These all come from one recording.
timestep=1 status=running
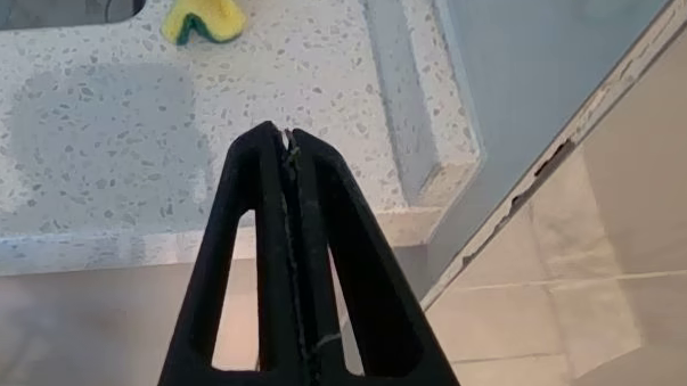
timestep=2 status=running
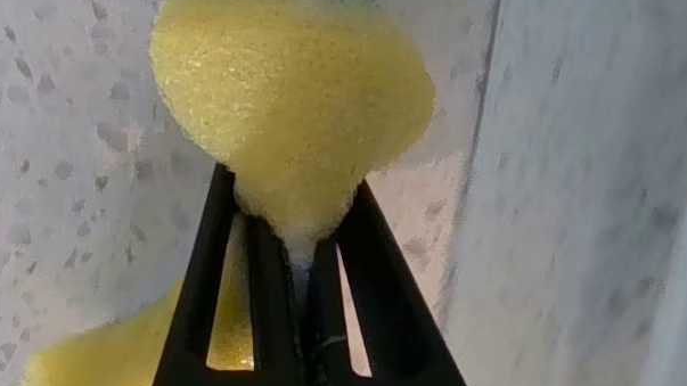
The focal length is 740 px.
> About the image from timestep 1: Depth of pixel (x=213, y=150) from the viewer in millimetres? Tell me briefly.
Pixel (x=213, y=150) sits about 307 millimeters away.
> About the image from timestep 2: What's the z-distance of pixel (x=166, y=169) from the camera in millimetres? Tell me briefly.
Maybe 153 millimeters.
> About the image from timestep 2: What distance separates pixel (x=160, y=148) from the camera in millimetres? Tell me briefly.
Pixel (x=160, y=148) sits about 152 millimeters away.
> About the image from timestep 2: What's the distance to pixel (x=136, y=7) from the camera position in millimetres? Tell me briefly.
Its depth is about 142 millimeters.
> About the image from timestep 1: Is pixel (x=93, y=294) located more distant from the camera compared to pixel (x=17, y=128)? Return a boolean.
true
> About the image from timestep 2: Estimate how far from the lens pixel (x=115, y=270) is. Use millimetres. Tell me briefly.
158 millimeters or so.
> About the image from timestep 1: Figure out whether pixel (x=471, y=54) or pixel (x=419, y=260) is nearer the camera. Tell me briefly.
It's pixel (x=471, y=54).
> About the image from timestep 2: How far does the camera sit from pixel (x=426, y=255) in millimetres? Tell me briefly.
Estimated at 168 millimeters.
